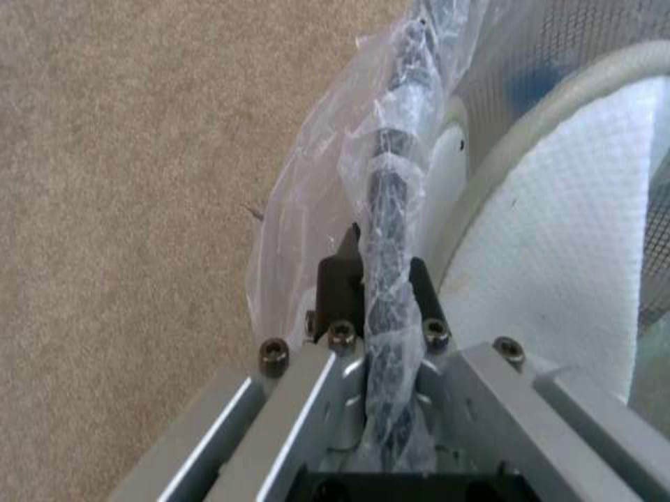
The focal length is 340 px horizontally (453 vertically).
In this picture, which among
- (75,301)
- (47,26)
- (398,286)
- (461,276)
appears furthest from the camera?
(47,26)

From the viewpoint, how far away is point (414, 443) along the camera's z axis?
3.88 inches

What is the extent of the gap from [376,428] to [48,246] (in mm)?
350

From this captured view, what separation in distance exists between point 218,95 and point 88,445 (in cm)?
27.4

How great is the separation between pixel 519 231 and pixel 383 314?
0.080 metres

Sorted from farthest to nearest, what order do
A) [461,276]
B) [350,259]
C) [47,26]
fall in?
[47,26]
[461,276]
[350,259]

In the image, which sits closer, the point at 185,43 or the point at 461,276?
the point at 461,276

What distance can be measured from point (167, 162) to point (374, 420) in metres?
0.322

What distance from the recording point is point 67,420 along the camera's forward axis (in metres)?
0.287

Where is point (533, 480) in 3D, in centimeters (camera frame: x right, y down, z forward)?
(3.8, 3.2, 6.5)

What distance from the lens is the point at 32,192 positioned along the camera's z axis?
1.050ft

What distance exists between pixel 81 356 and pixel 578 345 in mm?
361

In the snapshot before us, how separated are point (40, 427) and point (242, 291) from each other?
18.1 centimetres

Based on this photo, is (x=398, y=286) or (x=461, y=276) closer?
(x=398, y=286)

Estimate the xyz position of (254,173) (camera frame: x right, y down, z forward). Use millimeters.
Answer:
(-81, -63, 354)

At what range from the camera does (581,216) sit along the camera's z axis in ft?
0.438

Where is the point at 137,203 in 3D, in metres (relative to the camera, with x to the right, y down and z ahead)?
(-0.189, -0.038, 0.332)

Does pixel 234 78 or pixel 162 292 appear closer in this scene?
pixel 162 292

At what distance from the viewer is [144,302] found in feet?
1.031

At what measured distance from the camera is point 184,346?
311mm

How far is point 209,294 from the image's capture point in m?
0.323

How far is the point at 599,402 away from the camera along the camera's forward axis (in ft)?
0.239

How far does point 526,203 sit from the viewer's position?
13.7 cm
